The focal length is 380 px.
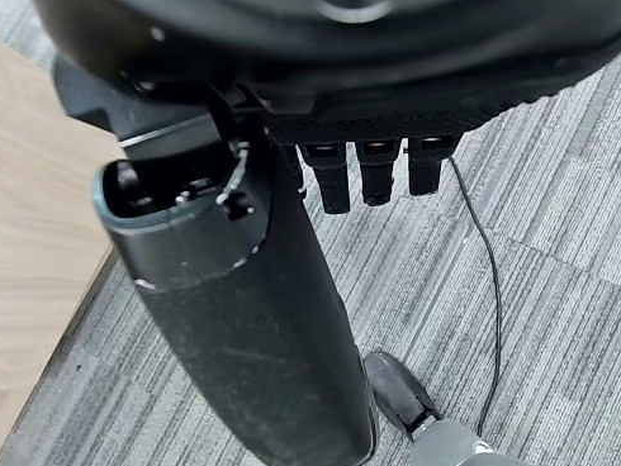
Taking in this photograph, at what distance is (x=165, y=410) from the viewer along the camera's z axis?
0.58m

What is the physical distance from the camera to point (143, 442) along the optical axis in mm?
582

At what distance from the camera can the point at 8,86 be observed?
40.4 centimetres

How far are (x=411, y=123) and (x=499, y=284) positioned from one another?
1.726 ft

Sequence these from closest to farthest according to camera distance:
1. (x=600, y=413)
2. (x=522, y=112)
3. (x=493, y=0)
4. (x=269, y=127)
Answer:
(x=493, y=0), (x=269, y=127), (x=600, y=413), (x=522, y=112)

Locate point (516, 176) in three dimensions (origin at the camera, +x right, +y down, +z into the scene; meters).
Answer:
(0.304, -0.083, 0.551)

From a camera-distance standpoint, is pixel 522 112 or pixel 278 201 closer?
pixel 278 201

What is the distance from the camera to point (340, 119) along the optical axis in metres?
0.07

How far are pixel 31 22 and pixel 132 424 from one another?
75.1 centimetres

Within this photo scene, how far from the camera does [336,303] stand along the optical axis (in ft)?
0.26

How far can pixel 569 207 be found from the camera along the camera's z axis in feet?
1.73

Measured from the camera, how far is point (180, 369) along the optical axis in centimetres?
59.1

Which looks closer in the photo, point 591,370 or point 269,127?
point 269,127

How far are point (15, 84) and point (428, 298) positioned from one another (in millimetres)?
541

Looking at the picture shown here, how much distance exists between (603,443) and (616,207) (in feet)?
1.04

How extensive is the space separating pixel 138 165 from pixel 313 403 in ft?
0.17

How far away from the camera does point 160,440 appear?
1.894ft

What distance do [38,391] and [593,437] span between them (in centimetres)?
81.2

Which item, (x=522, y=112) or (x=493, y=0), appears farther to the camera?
(x=522, y=112)

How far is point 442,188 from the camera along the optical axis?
1.873 feet

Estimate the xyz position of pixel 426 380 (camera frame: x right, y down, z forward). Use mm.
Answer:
(162, 206, 520)

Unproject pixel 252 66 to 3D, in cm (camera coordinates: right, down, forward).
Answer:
(-0.8, -2.2, 5.2)

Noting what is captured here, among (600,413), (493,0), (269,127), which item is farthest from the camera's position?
(600,413)
